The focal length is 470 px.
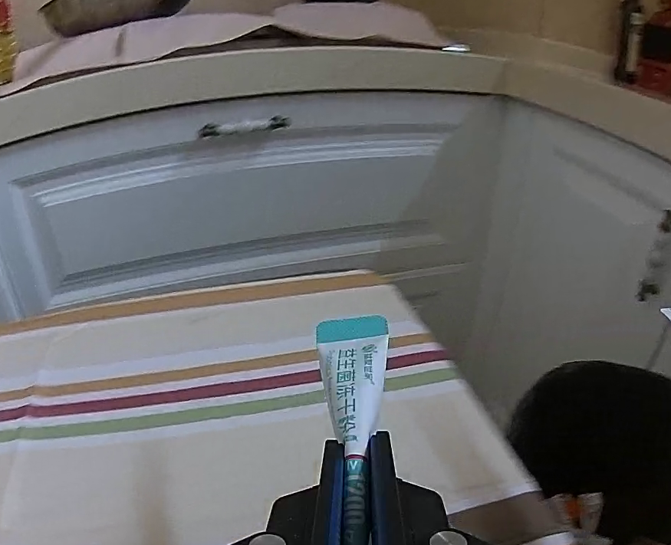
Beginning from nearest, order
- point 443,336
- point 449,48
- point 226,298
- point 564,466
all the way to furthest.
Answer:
1. point 226,298
2. point 564,466
3. point 449,48
4. point 443,336

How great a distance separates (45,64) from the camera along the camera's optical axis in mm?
583

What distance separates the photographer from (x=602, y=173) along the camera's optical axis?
21.31 inches

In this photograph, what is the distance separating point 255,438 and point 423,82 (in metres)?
0.564

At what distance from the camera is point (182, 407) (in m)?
0.272

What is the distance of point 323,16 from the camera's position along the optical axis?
68.0 cm

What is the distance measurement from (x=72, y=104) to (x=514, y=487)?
61.5 centimetres

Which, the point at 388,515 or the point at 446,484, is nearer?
the point at 388,515

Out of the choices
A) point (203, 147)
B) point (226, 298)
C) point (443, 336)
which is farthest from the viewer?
point (443, 336)

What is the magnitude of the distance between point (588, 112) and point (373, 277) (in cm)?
37.7

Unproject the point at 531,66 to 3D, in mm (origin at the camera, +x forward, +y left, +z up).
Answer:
(603, -279, 312)

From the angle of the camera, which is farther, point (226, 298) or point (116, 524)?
point (226, 298)

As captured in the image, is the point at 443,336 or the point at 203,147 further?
the point at 443,336

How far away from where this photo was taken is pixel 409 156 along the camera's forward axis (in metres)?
0.709

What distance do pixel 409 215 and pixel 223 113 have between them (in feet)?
1.119

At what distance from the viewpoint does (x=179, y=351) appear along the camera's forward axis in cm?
32.1

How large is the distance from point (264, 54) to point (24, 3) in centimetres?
78.8

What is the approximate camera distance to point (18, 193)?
54.4cm

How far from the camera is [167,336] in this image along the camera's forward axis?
0.334 meters

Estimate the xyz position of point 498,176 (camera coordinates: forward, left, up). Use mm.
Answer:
(768, -277, 171)

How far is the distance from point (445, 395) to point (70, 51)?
2.385 feet

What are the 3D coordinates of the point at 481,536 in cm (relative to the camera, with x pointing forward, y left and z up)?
(19.1, -7.0, -12.5)

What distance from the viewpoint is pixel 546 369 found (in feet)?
2.309
